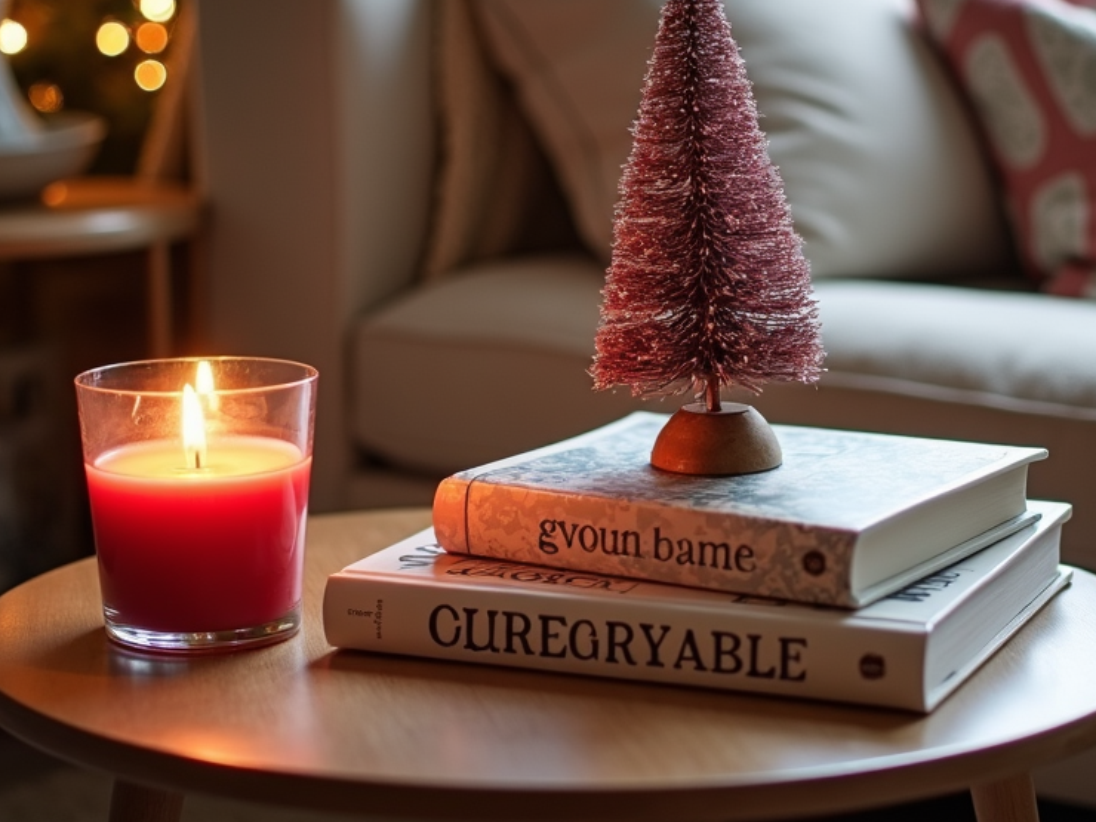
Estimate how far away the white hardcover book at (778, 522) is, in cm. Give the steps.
Edges: (445, 479), (996, 530)
True size ≈ 24.4 cm
Size in the image = √((996 - 445)² + (530 - 479)²) = 553 px
Focal length ≈ 1800 px
Depth = focal length × true size / size in the image = 1800 × 24.4 / 553 = 79.4 cm
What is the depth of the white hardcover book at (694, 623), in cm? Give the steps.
Edges: (323, 609), (1069, 581)
True size ≈ 31.7 cm
Size in the image = √((1069 - 323)² + (609 - 581)²) = 747 px
Depth = focal length × true size / size in the image = 1800 × 31.7 / 747 = 76.4 cm
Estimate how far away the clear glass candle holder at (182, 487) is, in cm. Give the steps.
Edges: (196, 358), (196, 651)
True size ≈ 13.3 cm
Size in the image = 651 - 358 = 293 px
Depth = focal length × true size / size in the image = 1800 × 13.3 / 293 = 81.7 cm
